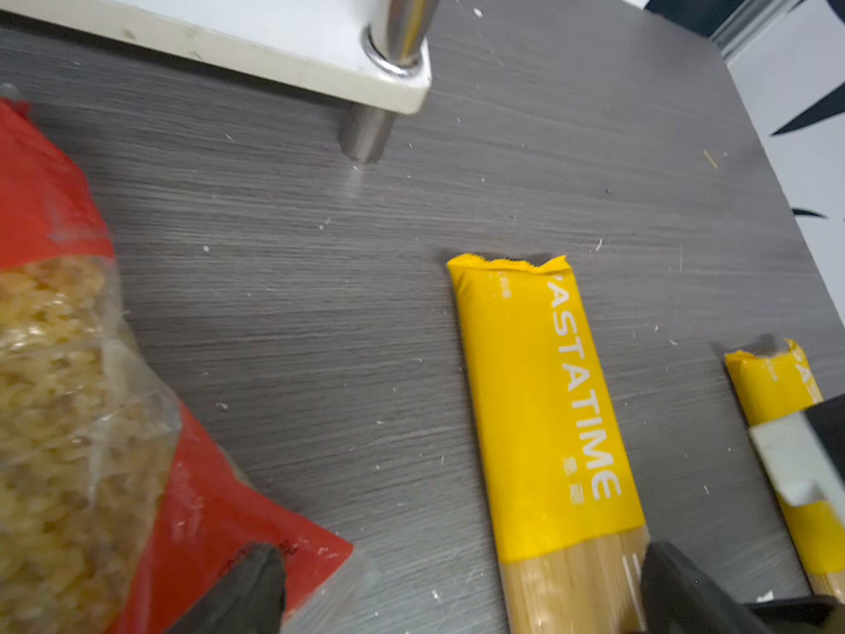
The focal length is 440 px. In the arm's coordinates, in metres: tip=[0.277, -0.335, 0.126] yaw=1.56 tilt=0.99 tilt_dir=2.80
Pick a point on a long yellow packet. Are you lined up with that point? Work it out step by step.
Long yellow packet: at (563, 499)
Spot straight below the gripper: (358, 561)
Offset right in the picture: about 0.103 m
Offset up in the picture: about 0.024 m
Picture right, in the arm's axes = (cos(yaw), sin(yaw)) = (cos(1.56), sin(1.56)) = (0.011, 1.000)
Picture up, in the arm's axes = (-sin(yaw), cos(yaw)) = (-1.000, 0.011)
Move = offset right * picture right + offset up * picture up = 0.103 * (0.011, 1.000) + 0.024 * (-1.000, 0.011) = (-0.023, 0.103) m
Target = tip + move = (0.277, -0.335) + (-0.023, 0.103) = (0.254, -0.232) m
Length of the move = sqrt((-0.023)^2 + 0.103^2) = 0.106 m
Lined up (within 0.02 m)? 0.106 >= 0.02, so no
